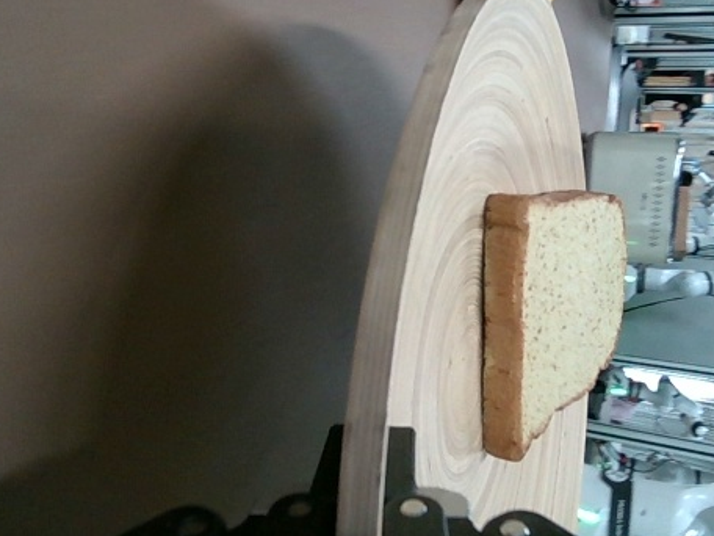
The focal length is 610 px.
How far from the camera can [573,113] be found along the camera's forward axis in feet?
1.025

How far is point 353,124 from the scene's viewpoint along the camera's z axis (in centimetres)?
27.5

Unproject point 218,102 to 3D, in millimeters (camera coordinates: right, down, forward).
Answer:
(-43, -52, 192)

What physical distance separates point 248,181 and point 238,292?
1.51 inches

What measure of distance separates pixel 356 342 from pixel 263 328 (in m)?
0.116

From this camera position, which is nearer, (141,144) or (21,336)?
(21,336)

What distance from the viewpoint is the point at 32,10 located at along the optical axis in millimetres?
134

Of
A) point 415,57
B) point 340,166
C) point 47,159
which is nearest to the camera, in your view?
point 47,159

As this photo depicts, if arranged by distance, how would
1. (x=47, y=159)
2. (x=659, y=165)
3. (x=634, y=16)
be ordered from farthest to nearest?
(x=634, y=16) → (x=659, y=165) → (x=47, y=159)

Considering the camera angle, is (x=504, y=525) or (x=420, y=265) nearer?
(x=504, y=525)

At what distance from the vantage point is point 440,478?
21.1cm

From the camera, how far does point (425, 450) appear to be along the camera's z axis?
0.653ft

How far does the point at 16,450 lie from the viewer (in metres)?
0.146

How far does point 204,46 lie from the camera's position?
18.3cm

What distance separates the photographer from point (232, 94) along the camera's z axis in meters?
0.197

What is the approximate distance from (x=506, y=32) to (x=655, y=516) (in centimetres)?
106.2

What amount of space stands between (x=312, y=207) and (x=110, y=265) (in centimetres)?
10.3

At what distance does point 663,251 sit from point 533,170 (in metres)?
0.923

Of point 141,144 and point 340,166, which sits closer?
point 141,144

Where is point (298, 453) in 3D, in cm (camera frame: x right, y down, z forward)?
(-2.4, 7.8, 26.3)

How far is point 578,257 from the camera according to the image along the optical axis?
268 millimetres

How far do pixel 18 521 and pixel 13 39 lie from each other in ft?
0.353

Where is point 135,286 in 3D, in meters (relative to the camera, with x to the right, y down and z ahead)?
(-0.060, 0.005, 0.171)
